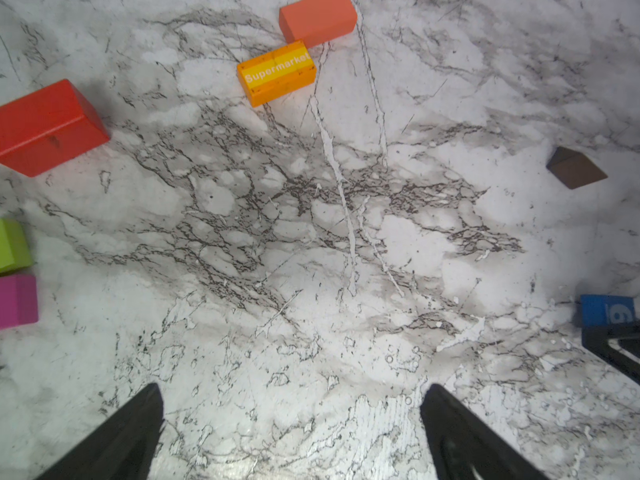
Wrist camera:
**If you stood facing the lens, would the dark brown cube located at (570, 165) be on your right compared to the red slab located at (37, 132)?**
no

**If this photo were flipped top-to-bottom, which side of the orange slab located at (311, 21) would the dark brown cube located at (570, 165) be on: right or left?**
right

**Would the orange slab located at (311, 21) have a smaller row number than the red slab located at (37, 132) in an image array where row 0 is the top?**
yes

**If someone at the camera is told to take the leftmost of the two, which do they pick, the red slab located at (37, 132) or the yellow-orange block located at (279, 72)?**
the red slab

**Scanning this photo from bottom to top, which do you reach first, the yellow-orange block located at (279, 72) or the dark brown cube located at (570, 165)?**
the dark brown cube

